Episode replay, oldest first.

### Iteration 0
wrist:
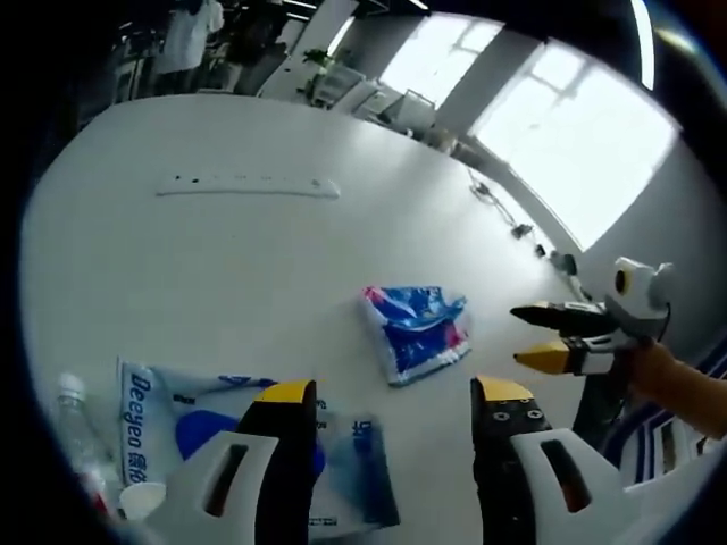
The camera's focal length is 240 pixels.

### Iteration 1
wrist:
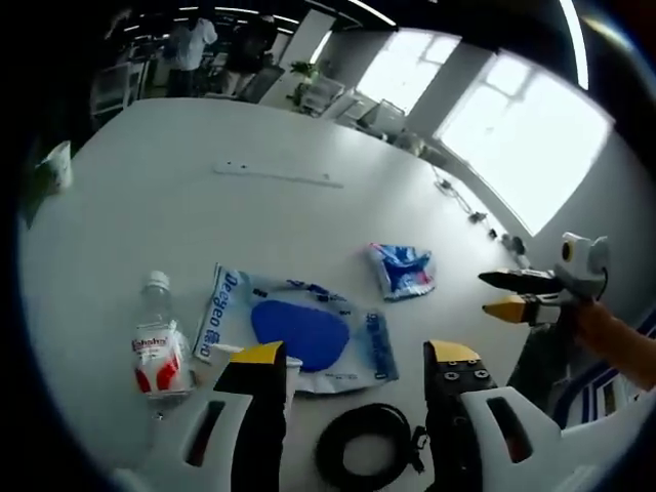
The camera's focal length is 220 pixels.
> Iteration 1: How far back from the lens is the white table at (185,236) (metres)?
Maybe 0.223 m.
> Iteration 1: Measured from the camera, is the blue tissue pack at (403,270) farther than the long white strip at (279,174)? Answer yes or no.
no
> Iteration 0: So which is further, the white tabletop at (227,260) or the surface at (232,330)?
That's the white tabletop at (227,260).
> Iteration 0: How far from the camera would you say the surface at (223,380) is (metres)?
The camera is 0.134 m from the surface at (223,380).
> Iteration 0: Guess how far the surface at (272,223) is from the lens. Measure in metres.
Approximately 0.267 m.
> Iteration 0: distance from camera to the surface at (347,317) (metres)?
About 0.243 m from the camera.
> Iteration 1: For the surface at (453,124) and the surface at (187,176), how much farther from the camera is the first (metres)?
1.877 m more distance.
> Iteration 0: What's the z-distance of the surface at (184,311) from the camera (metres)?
0.153 m.
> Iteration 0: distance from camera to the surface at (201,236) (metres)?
It's 0.203 m away.
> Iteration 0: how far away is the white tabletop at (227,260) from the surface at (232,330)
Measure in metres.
About 0.078 m apart.
